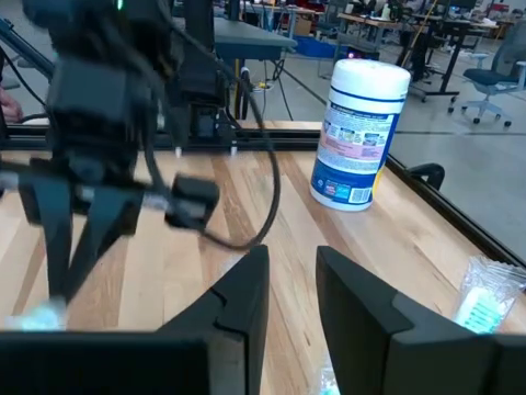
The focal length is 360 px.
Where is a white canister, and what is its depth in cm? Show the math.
Position in the image: (369, 87)
Endpoints: (322, 128), (390, 142)
Size in pixels = √((390 − 322)² + (142 − 128)²) = 69 px
Actual size ≈ 9.9 cm
Depth = focal length × actual size / size in pixels = 360 × 9.9 / 69 = 51.7 cm
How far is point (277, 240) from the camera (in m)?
0.487
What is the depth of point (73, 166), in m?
0.240
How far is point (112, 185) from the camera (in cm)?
24.3
